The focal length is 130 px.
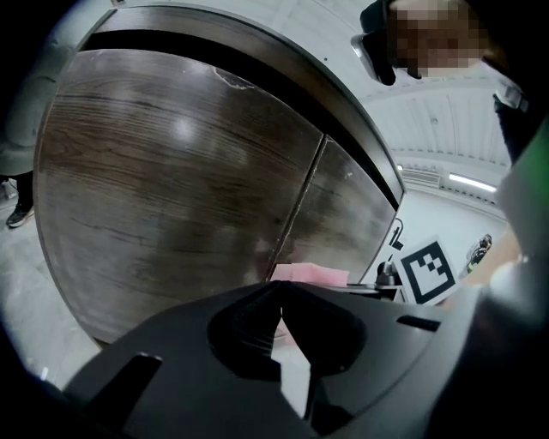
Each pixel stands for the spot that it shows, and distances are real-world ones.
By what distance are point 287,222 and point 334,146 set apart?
127 mm

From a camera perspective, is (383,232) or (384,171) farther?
(383,232)

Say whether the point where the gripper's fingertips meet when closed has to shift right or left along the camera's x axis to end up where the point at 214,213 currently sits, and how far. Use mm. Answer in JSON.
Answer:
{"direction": "left", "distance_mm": 72}

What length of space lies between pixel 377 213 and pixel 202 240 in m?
0.358

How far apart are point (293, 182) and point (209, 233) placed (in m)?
0.113

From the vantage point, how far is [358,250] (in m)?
0.283

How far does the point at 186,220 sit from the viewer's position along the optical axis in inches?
4.57

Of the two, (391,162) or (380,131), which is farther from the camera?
(391,162)

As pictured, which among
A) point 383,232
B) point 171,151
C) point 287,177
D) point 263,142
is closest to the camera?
point 171,151

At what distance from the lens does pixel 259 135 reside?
0.387 feet

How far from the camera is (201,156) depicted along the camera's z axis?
0.339 feet

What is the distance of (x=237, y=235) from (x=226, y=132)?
0.109m

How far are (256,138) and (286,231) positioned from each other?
119 mm

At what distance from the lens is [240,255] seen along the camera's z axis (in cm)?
15.6

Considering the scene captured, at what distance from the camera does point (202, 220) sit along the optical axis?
12.4 centimetres

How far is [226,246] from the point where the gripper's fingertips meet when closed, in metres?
0.078

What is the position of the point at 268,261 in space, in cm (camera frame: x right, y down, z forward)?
(-1.1, 6.0, 17.8)

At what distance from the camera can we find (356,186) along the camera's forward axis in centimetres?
20.4

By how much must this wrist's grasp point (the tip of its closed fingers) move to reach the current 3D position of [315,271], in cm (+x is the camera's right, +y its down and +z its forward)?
(5.1, 2.7, 7.4)

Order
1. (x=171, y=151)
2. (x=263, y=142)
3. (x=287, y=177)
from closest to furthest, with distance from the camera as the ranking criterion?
(x=171, y=151)
(x=263, y=142)
(x=287, y=177)

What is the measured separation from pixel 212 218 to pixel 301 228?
0.117 metres

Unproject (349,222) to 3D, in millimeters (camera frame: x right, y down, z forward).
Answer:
(139, 7, 227)

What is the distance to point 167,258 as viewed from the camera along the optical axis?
11.8 cm

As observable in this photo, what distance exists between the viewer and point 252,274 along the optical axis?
0.575ft

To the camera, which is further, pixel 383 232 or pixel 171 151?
pixel 383 232

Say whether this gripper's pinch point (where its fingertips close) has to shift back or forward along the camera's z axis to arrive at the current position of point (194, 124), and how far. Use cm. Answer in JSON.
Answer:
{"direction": "back", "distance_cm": 2.0}

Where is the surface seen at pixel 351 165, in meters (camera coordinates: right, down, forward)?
(0.121, -0.086, 0.185)
